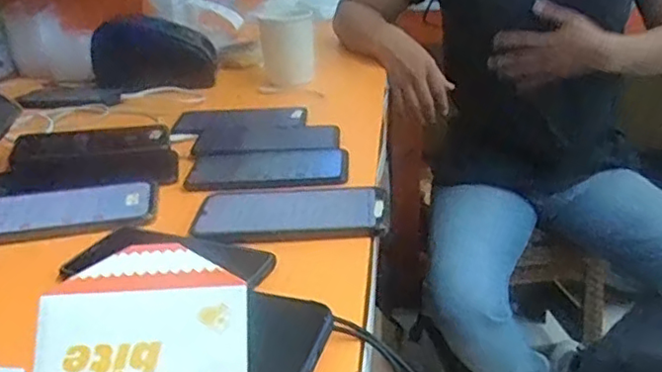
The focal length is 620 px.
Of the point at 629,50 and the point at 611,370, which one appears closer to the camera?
the point at 629,50

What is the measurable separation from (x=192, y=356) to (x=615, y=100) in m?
1.128

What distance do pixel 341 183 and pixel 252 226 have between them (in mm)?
117

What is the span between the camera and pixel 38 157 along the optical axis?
686mm

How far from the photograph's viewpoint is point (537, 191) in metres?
1.176

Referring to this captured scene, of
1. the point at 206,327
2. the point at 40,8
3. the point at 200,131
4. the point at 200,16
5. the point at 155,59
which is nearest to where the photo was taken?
the point at 206,327

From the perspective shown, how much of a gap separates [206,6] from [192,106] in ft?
1.646

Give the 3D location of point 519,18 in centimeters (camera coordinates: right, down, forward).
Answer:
(32.4, -28.8, 107.5)

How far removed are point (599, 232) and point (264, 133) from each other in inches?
29.60

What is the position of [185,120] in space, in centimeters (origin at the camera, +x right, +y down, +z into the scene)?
(-18.4, -8.3, 79.0)

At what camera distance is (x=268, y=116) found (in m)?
0.806

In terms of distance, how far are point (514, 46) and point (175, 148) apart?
713 mm

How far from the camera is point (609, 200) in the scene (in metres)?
1.152

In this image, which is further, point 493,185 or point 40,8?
point 493,185

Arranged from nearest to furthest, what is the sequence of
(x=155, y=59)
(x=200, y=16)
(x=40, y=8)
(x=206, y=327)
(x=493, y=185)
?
1. (x=206, y=327)
2. (x=155, y=59)
3. (x=40, y=8)
4. (x=493, y=185)
5. (x=200, y=16)

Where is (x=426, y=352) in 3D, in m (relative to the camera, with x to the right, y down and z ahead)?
(0.212, 0.369, 1.387)

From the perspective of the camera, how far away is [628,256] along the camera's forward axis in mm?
1197

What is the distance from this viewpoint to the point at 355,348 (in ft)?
1.307

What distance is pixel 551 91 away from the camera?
1.239 meters

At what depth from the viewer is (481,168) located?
1.184 metres

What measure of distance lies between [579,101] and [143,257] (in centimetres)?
113.1

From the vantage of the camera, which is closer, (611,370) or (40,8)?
(40,8)

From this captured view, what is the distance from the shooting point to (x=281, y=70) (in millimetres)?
969
